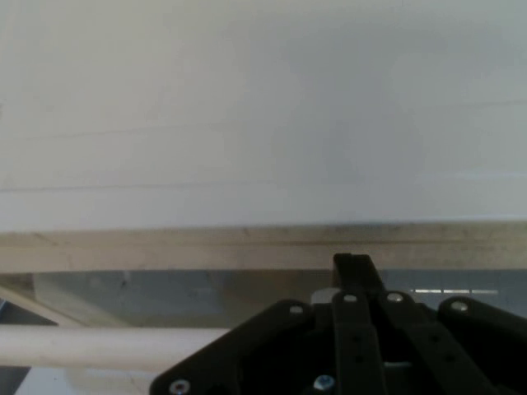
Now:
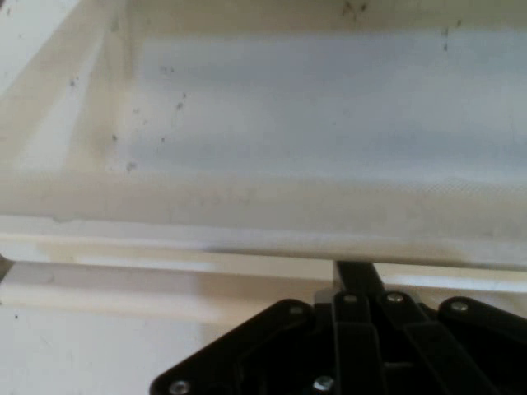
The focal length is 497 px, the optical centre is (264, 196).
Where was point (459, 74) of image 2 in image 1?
out of view
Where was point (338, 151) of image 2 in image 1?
out of view
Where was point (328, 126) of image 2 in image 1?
out of view
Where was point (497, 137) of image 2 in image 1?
out of view
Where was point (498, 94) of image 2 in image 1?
out of view
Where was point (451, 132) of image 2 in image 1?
out of view
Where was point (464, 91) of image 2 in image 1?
out of view
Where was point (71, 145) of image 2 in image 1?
out of view
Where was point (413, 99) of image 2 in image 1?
out of view
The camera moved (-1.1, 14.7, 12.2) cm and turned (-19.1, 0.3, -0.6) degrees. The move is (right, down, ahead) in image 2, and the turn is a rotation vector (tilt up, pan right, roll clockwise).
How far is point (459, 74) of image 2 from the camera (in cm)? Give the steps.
In image 1: out of view, so can't triangulate
Depth by eye ≈ 35.7 cm
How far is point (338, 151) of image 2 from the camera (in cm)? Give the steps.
In image 1: out of view, so can't triangulate
Depth by eye ≈ 36.2 cm
